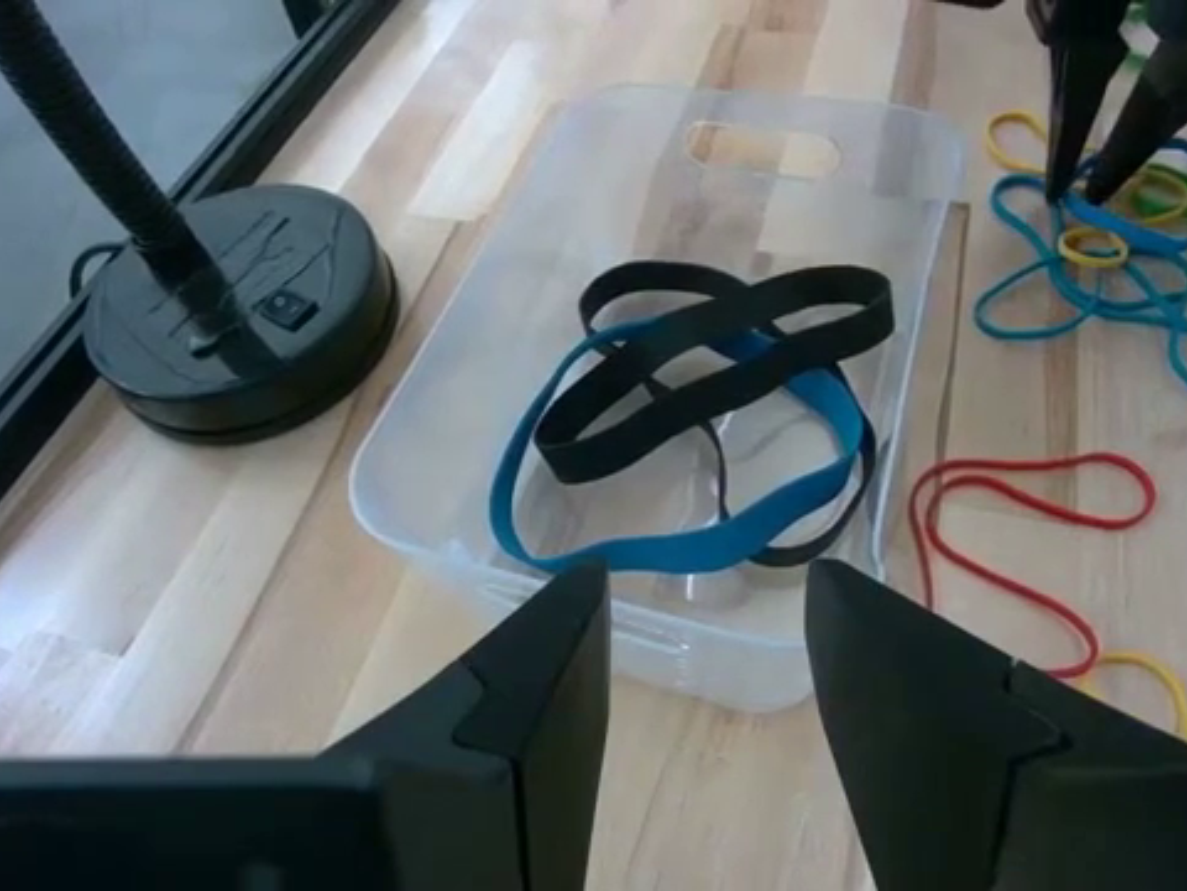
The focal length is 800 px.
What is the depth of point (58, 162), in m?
2.023
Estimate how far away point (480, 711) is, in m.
0.065
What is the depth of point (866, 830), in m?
0.086
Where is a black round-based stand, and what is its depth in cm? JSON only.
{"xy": [231, 350], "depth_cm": 31.3}
